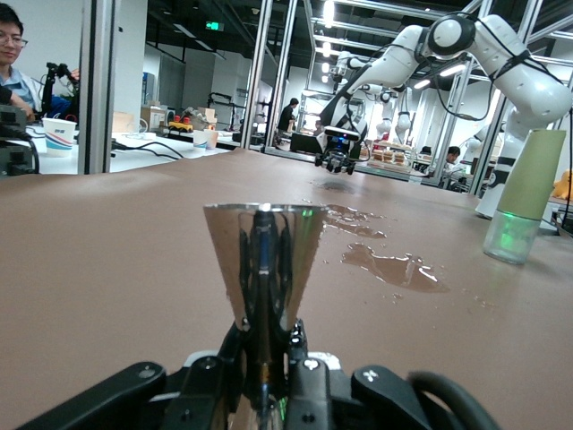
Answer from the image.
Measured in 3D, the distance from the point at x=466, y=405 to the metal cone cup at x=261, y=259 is 2.8 in.
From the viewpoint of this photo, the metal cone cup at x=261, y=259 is 4.1 in away.
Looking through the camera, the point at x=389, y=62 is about 43.4 in away.
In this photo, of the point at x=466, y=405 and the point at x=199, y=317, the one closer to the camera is the point at x=466, y=405.
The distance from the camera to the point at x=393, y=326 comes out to 12.8 in.
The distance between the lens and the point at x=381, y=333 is 12.1 in.
